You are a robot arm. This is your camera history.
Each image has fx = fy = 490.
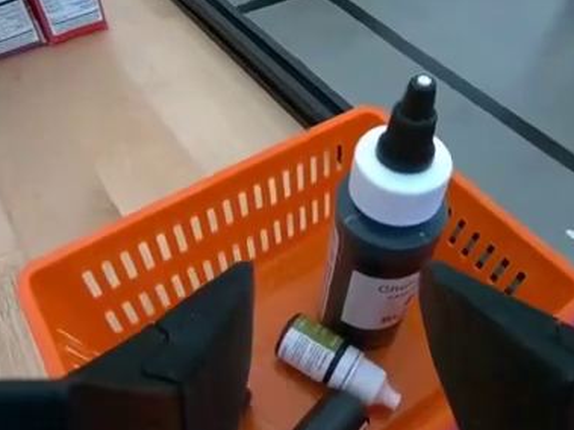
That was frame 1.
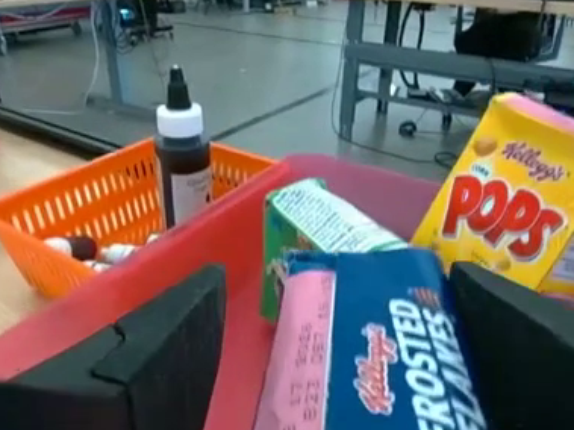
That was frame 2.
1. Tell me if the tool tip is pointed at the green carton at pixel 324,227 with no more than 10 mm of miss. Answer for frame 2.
nope
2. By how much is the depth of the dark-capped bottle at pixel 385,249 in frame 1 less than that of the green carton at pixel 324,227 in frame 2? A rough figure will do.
72 mm
